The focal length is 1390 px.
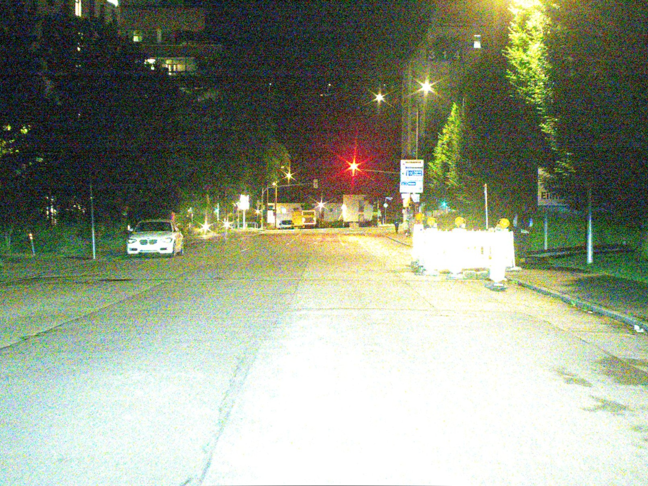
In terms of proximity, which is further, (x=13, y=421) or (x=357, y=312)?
(x=357, y=312)

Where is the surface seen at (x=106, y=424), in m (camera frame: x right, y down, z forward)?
(-1.53, 1.27, 9.79)

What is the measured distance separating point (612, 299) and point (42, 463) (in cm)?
1675

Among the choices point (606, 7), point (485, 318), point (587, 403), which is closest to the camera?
point (587, 403)

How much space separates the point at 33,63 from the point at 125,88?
439 centimetres

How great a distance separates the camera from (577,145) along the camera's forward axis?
32.8 meters

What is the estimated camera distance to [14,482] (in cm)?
776

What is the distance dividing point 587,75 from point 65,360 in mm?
17696

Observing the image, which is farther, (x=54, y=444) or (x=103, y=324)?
(x=103, y=324)

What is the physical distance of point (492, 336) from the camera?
1720 cm

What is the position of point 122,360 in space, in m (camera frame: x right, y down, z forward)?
(-2.03, 1.18, 14.03)

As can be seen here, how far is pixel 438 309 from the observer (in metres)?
21.3

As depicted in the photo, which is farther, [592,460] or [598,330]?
[598,330]

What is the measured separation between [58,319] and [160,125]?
38.6m

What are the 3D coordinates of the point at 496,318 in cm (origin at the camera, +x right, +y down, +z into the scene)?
(249, 109, 1999)

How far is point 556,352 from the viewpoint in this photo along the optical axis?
15.4 m

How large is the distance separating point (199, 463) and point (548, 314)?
1328cm

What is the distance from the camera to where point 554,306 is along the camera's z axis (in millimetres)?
23130

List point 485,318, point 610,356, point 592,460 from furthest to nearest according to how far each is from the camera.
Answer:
point 485,318, point 610,356, point 592,460

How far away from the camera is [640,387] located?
12.4m

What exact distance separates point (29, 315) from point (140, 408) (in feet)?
33.6

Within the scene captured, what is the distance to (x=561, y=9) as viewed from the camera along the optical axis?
3225 centimetres

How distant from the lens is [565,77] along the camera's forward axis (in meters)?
32.5
